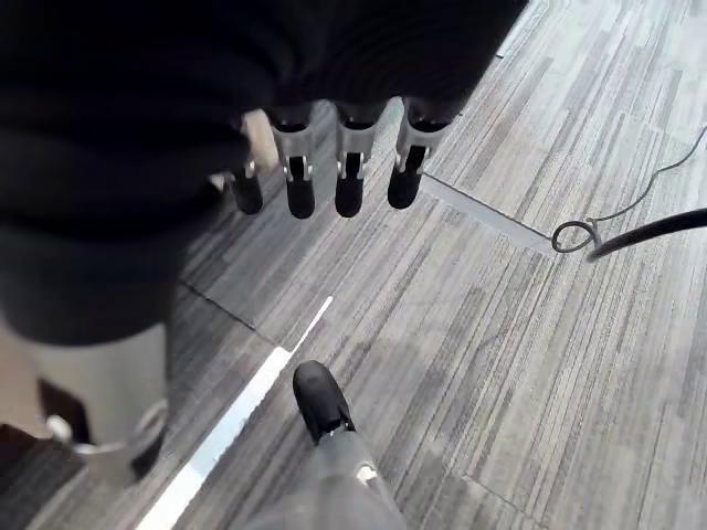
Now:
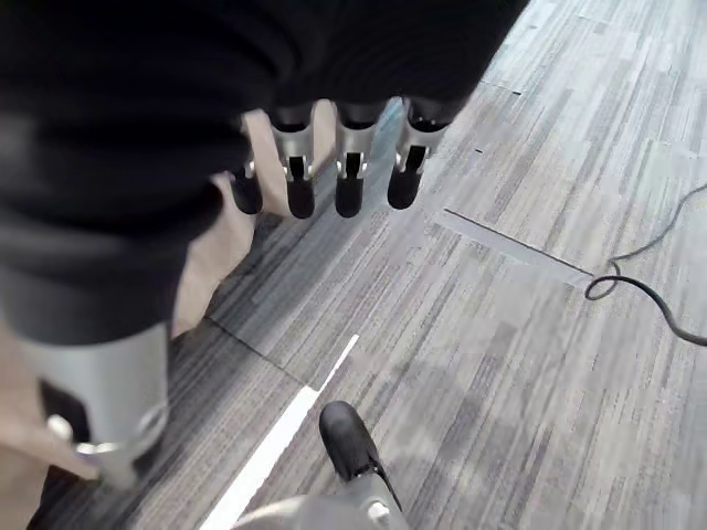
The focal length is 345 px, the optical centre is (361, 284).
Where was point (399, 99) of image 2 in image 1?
on the gripper
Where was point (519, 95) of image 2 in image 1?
on the gripper
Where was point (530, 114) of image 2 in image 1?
on the gripper
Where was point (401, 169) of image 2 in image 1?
on the gripper
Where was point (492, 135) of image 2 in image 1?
on the gripper
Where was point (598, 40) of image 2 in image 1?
on the gripper
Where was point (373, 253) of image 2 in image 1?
hidden
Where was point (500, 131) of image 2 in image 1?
on the gripper
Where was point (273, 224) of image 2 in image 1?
hidden
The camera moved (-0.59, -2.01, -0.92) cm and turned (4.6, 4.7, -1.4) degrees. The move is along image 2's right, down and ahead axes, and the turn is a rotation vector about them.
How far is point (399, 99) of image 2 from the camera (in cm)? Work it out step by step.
Same point in image 1: it moves with the camera, so can't triangulate
Estimated depth ≈ 7.5 cm
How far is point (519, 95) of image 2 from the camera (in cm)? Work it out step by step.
Same point in image 1: it moves with the camera, so can't triangulate
Estimated depth ≈ 5.5 cm
